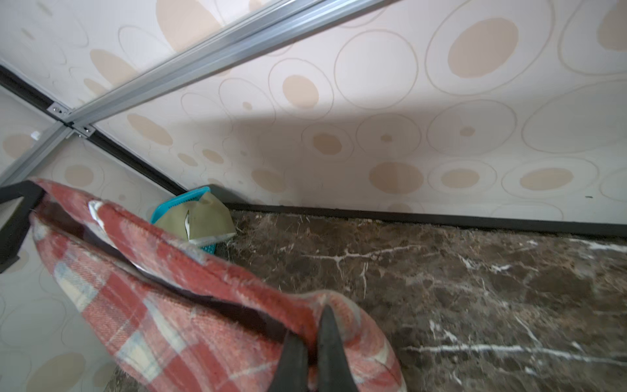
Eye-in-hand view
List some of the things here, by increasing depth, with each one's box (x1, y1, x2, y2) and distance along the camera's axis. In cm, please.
- olive green cloth: [155, 192, 236, 247], 60.9 cm
- blue plastic basket: [151, 186, 216, 254], 72.1 cm

